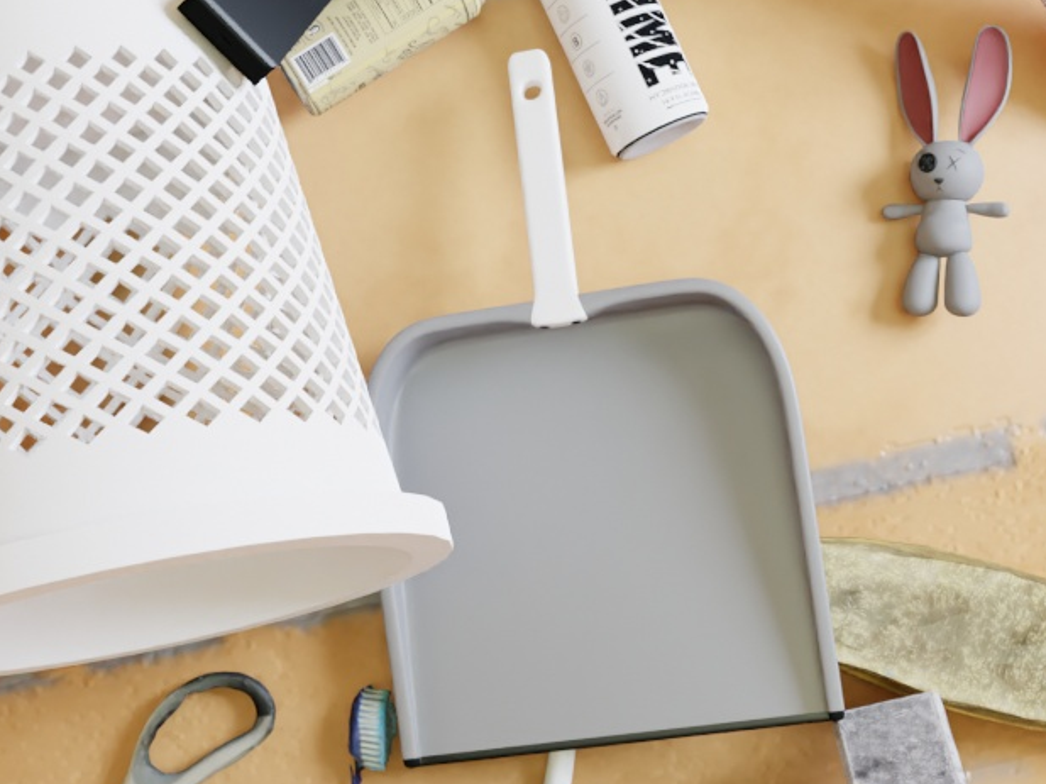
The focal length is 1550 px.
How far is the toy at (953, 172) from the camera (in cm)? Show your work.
Endpoints: (979, 32), (975, 314)
True span ~ 11.0 cm
Span in pixels = sqrt((979 - 975)**2 + (314 - 32)**2) = 282 px
Distance = focal length * true span / span in pixels = 1550 * 11.0 / 282 = 60.5 cm
